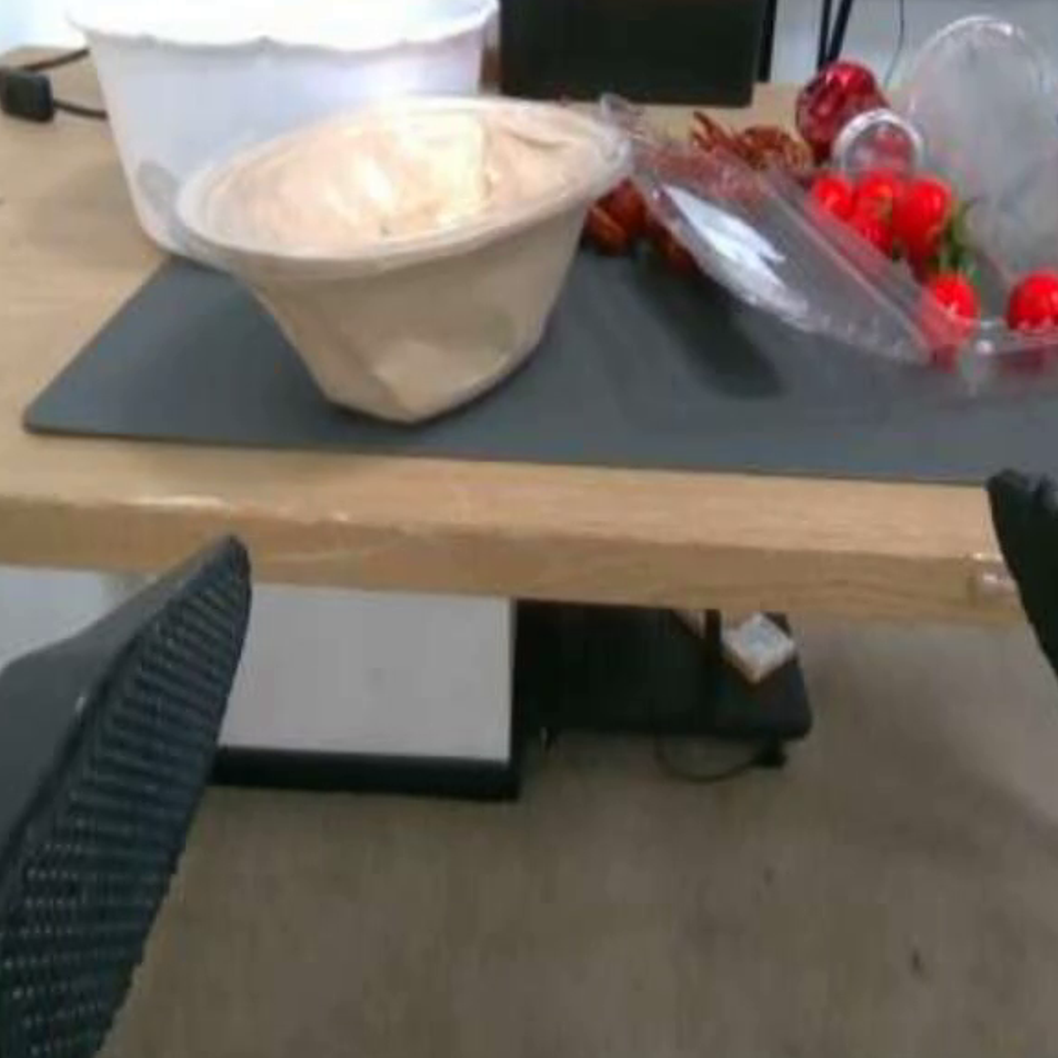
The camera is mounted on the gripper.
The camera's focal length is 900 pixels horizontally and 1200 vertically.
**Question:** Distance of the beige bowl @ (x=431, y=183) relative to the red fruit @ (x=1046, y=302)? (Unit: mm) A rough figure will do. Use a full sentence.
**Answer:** The red fruit @ (x=1046, y=302) and the beige bowl @ (x=431, y=183) sit about 262 mm from each other.

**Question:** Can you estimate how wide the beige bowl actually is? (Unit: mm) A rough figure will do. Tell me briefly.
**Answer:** The beige bowl is approximately 132 mm in width.

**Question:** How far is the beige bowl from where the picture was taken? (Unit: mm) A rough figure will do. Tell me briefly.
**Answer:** The beige bowl sits 394 mm from the camera.

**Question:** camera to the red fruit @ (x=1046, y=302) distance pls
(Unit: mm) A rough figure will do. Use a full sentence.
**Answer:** The red fruit @ (x=1046, y=302) appears at a camera distance of 370 mm.

